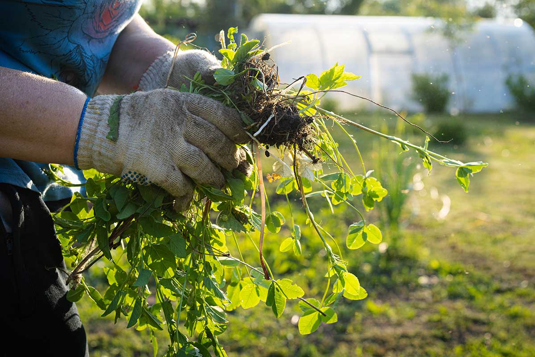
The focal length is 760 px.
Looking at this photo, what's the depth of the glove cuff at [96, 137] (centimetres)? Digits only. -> 84.8
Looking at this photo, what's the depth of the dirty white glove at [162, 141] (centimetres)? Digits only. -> 85.2
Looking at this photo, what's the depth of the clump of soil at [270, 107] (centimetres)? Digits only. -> 88.0
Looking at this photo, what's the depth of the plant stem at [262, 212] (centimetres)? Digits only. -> 90.7
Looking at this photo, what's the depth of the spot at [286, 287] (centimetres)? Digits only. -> 86.1
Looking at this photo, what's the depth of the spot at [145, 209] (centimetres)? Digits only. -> 87.2
